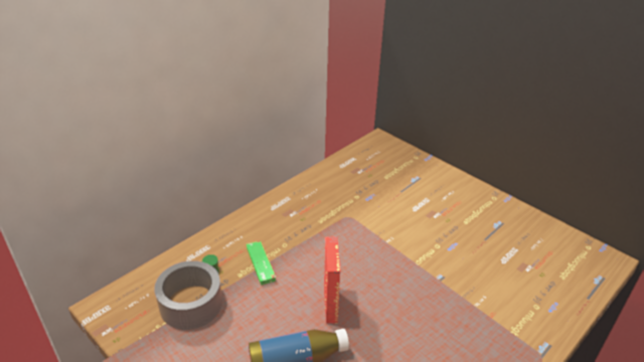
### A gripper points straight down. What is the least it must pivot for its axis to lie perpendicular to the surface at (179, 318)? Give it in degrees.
90°.

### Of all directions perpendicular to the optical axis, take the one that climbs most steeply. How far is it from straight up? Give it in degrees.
38°.

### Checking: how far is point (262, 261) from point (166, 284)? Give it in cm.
16.2 centimeters.

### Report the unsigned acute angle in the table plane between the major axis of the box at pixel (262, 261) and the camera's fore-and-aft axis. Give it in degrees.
22°.

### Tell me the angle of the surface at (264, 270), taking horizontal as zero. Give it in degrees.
1°.

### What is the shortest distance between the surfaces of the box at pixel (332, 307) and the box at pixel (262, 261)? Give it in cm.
8.1 centimeters.

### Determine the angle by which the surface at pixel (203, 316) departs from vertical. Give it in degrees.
0°.

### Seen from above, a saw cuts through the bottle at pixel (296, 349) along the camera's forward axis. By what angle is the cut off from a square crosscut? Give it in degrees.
15°.

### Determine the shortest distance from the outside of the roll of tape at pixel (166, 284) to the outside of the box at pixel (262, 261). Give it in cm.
6.5 centimeters.

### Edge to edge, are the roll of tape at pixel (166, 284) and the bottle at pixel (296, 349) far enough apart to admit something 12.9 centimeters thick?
No.

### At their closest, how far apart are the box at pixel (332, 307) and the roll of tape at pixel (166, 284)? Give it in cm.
16.3 centimeters.

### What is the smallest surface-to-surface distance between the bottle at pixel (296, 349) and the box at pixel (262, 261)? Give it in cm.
13.0 centimeters.

